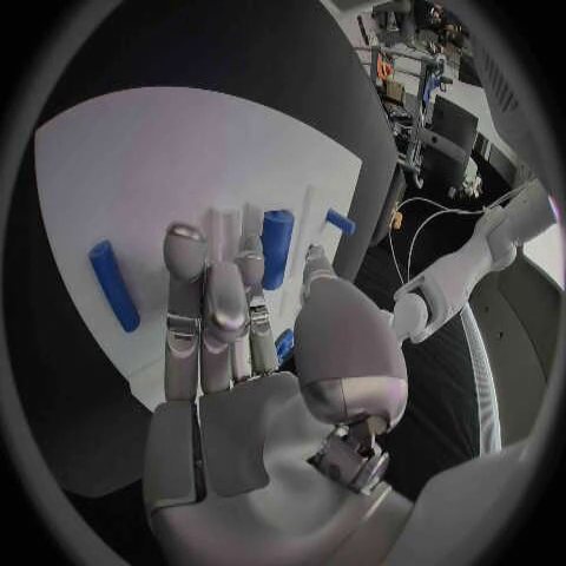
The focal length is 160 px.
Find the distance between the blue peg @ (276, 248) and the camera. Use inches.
Around 5.1 inches
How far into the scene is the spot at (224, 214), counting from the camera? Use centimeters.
Around 11.5 centimeters
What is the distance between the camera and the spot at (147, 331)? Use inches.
Around 4.1 inches
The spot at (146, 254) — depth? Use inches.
Around 3.3 inches
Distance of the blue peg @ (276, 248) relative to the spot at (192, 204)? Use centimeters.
Around 7.0 centimeters
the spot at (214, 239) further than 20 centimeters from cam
No
